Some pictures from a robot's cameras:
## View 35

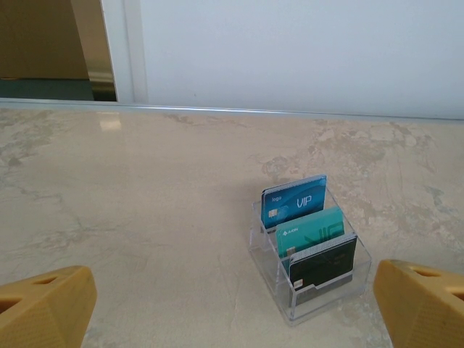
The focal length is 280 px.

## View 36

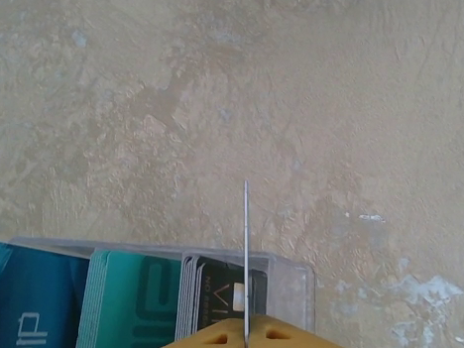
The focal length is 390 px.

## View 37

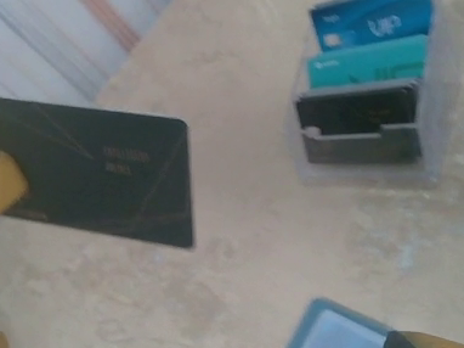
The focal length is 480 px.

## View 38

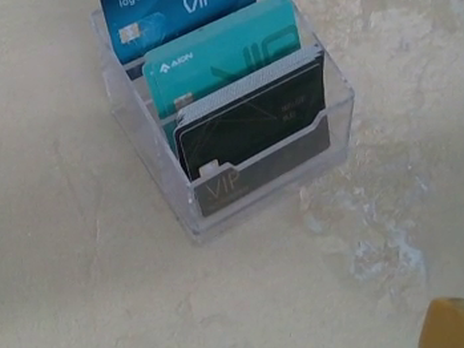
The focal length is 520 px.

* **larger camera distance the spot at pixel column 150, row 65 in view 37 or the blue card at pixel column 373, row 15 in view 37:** spot at pixel column 150, row 65 in view 37
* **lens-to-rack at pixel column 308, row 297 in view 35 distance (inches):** 11.6
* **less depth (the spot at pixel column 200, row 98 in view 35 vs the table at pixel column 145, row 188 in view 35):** table at pixel column 145, row 188 in view 35
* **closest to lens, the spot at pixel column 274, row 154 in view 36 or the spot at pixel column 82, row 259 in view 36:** spot at pixel column 82, row 259 in view 36
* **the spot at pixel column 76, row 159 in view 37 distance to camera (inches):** 5.8
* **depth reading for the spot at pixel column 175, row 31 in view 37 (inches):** 27.4
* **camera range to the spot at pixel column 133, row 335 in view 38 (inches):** 10.1
